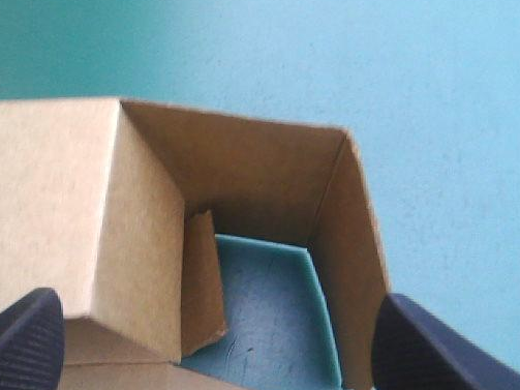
Verify: TCP axis passes within 0.025 meters of the box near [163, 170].
Options: No | Yes

No

How far forward along the gripper's pointing direction does the box sit relative to the gripper's fingertips?
Options: 0.328 meters | 0.181 meters

0.181 meters

